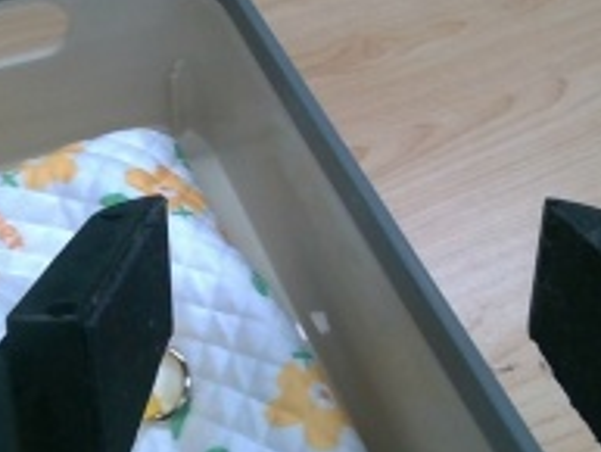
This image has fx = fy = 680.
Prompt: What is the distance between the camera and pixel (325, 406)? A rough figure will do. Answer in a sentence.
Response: In this image, the depth of pixel (325, 406) is roughly 20 cm.

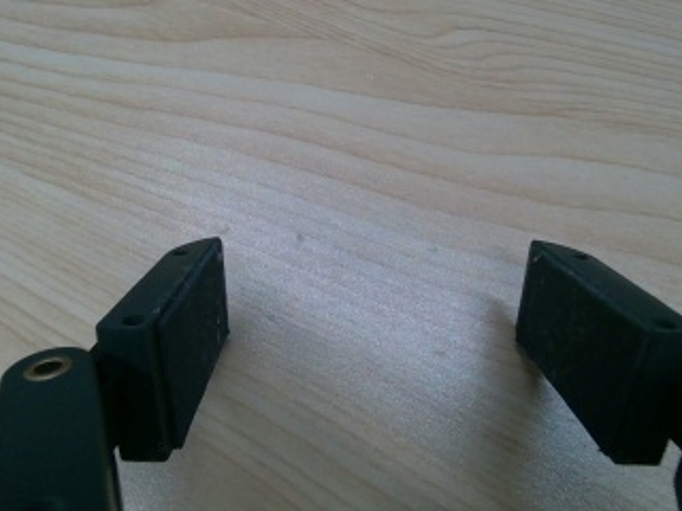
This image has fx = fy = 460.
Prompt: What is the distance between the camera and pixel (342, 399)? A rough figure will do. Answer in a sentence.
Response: In this image, the depth of pixel (342, 399) is roughly 10 cm.

